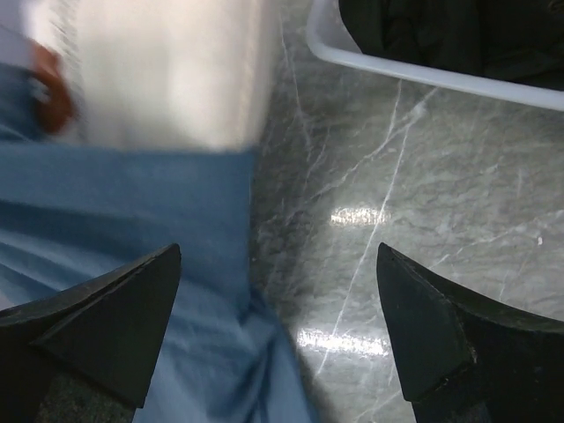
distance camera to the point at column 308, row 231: 45 centimetres.
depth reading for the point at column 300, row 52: 48 centimetres.
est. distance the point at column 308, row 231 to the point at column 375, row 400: 21 centimetres.
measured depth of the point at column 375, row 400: 39 centimetres.
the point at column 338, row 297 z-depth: 42 centimetres.
